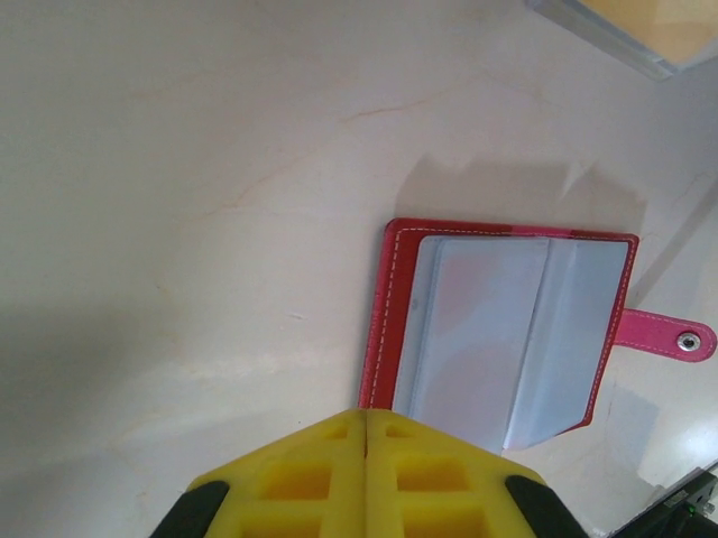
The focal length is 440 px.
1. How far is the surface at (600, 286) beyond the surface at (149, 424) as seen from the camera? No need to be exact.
Close to 9cm.
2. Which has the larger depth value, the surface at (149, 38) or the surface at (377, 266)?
I think the surface at (377, 266).
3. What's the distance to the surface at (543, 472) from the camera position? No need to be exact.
24cm, roughly.
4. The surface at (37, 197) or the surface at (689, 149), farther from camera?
the surface at (689, 149)
